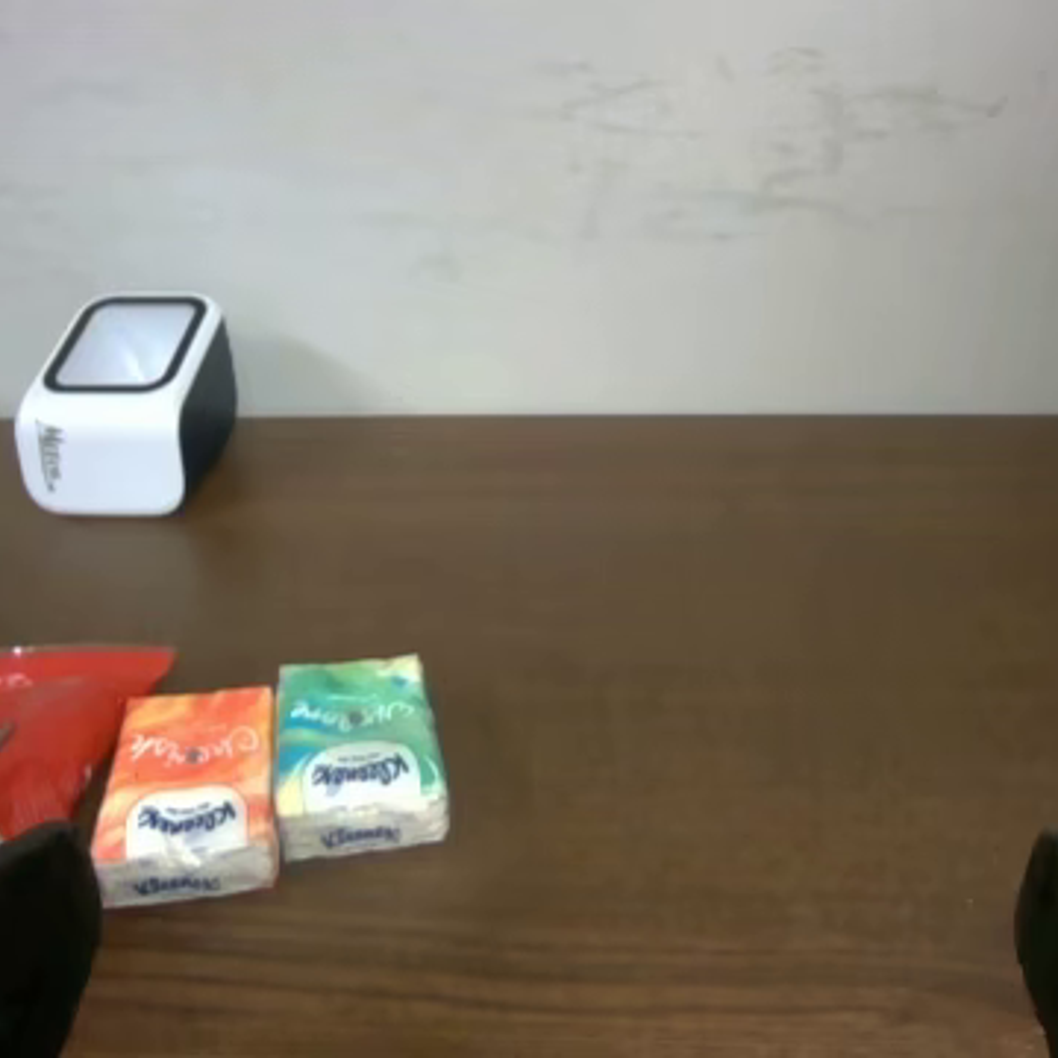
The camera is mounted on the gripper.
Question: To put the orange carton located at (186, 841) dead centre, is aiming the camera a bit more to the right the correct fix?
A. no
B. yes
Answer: A

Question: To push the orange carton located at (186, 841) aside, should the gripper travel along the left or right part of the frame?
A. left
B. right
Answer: A

